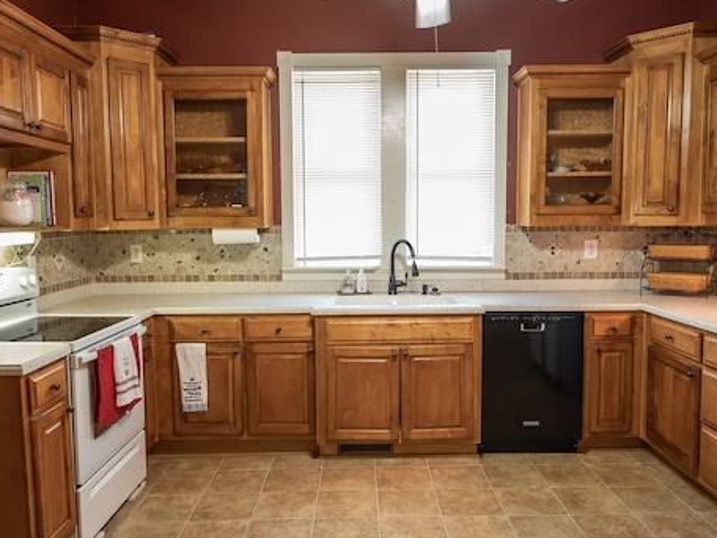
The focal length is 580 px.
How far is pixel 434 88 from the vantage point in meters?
3.88

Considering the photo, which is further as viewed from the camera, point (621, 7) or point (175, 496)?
point (621, 7)

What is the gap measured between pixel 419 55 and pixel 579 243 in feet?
5.41

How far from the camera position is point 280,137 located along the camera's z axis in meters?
3.90

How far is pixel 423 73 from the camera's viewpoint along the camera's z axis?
12.7 feet

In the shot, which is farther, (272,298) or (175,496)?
(272,298)

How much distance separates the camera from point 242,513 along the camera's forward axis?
280 centimetres

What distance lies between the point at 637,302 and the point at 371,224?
172cm

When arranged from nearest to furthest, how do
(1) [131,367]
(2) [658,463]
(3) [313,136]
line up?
(1) [131,367] → (2) [658,463] → (3) [313,136]

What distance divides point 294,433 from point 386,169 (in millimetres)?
1802

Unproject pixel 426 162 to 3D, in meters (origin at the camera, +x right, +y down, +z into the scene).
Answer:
(0.46, -0.71, 3.92)

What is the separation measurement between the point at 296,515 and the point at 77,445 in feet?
3.41

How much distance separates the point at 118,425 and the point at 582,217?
9.47ft

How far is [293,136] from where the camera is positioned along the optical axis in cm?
390

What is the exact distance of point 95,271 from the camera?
3.93m

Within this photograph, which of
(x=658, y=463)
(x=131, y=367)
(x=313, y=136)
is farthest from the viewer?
(x=313, y=136)

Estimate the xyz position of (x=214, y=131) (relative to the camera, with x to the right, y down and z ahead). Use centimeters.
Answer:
(-92, -88, 372)

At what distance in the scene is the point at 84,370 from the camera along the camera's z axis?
2469 millimetres

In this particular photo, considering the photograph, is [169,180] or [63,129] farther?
[169,180]

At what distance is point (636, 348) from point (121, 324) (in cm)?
283

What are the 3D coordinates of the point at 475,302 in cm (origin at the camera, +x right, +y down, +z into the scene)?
(69, 20, 344)

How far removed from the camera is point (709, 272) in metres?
3.53

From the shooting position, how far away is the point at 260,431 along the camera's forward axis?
11.3ft
